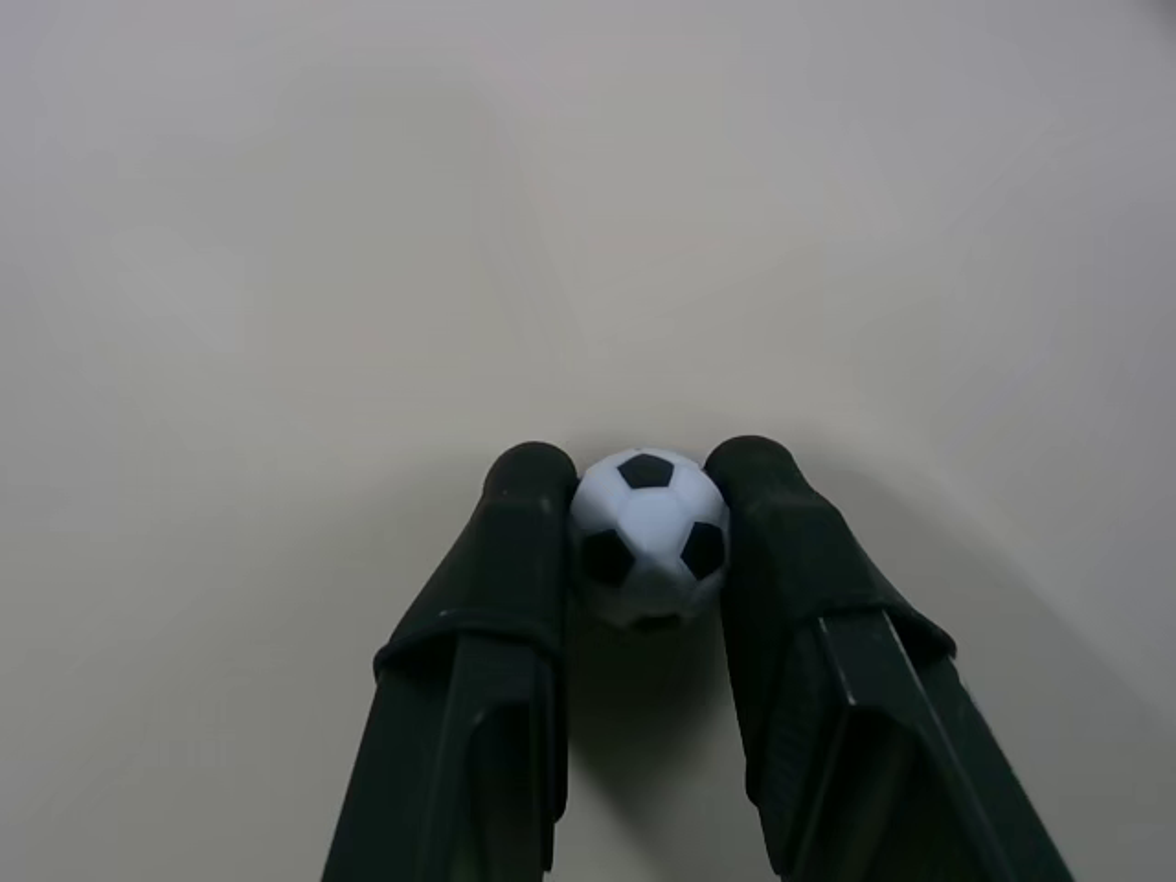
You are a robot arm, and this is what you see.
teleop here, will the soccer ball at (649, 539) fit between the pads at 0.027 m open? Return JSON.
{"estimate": true}
